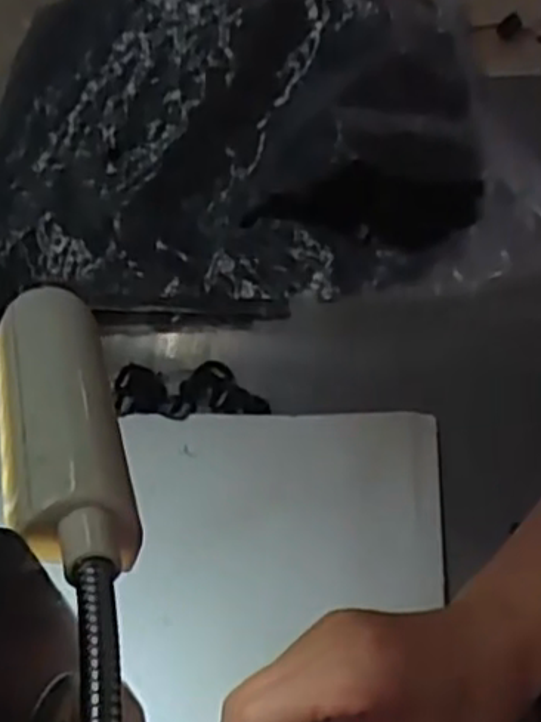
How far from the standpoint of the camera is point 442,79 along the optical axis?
1.798ft

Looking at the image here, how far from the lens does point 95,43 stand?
1.776 feet

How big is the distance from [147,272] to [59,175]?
7.2 centimetres

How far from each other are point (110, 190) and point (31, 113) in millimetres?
72

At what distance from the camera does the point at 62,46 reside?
543mm

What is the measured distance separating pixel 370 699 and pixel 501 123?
0.362 meters

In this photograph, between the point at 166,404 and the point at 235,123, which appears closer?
the point at 166,404

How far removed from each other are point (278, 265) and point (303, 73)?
0.137m

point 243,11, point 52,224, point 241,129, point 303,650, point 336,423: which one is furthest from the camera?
point 243,11

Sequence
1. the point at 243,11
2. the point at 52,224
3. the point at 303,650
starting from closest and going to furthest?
the point at 303,650
the point at 52,224
the point at 243,11

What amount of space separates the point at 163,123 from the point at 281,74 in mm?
81

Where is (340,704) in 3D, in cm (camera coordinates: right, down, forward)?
(2.2, 10.6, 27.2)

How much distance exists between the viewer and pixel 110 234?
473mm

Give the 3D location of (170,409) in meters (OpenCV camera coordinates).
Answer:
(-0.049, 0.024, 0.447)

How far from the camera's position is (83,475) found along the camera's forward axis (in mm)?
165

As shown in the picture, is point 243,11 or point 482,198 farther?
point 243,11

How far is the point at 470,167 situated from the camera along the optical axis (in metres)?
0.477

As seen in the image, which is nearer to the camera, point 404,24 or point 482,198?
point 482,198

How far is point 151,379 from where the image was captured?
0.453 metres

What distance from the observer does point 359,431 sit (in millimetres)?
421

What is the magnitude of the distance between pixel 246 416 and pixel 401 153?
0.153m

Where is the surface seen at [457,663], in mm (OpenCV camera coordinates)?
(64, 104, 302)

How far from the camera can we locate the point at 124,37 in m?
0.542
